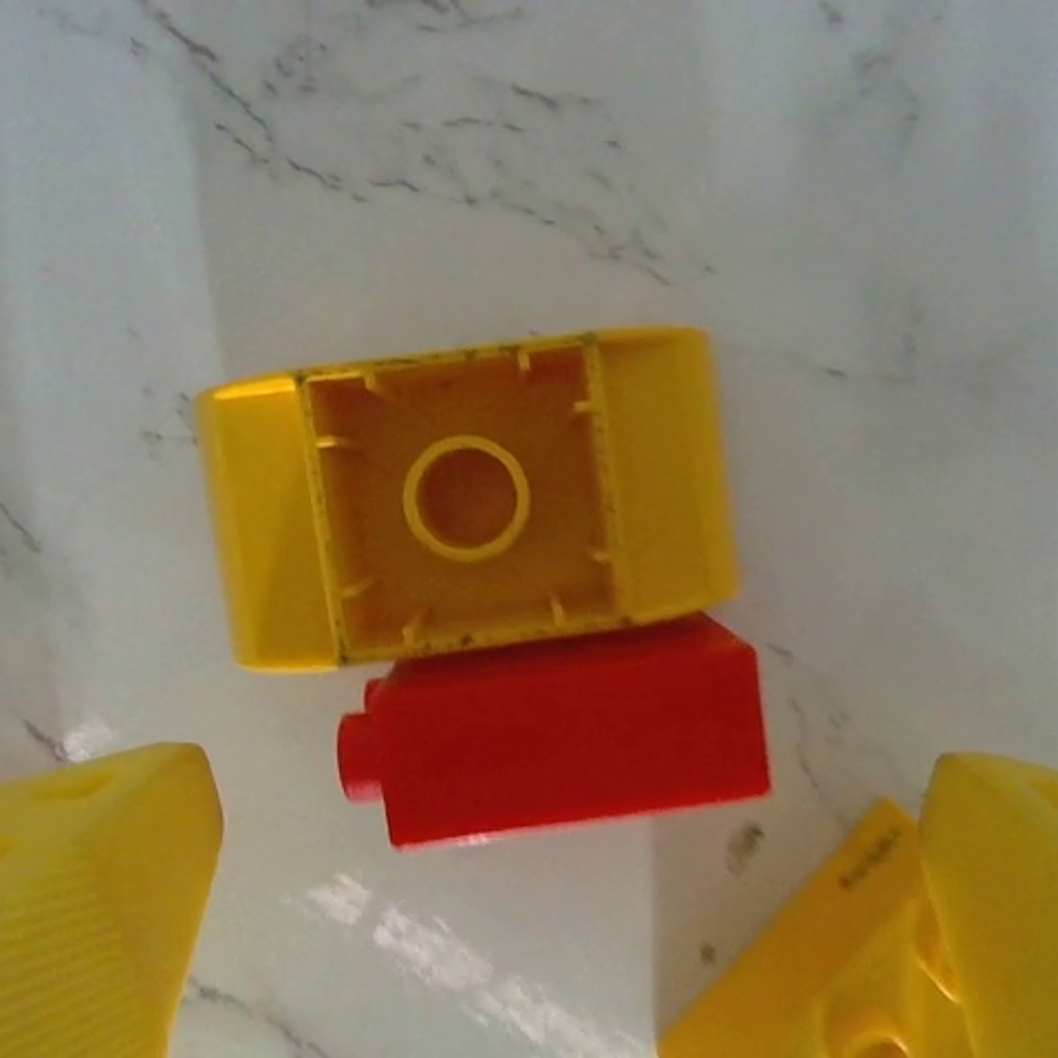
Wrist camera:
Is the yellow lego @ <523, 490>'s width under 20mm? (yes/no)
No.
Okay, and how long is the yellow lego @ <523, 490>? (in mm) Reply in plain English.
close to 56mm
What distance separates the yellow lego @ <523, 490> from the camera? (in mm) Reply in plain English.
Close to 93mm.
